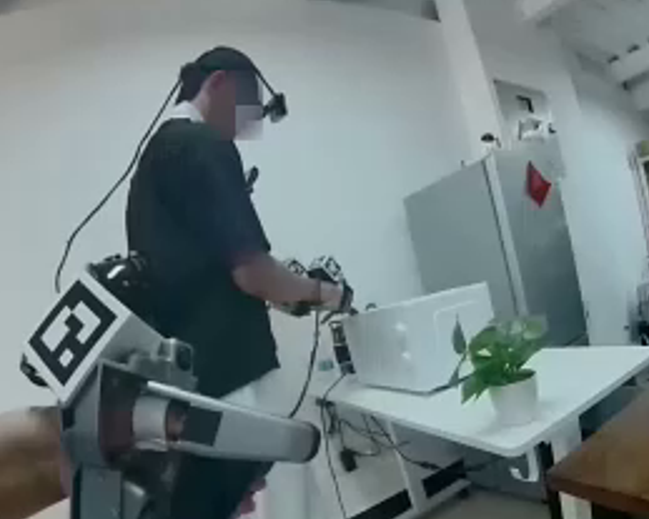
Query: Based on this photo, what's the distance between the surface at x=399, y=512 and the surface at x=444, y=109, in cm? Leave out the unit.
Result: 220.3
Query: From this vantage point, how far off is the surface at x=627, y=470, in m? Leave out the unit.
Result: 0.336
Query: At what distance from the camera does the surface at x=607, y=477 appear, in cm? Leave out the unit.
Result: 33.9
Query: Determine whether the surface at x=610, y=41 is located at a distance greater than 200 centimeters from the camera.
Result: Yes.
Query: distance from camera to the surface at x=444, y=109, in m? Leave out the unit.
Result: 2.176
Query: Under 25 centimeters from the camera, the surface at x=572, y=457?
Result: No.
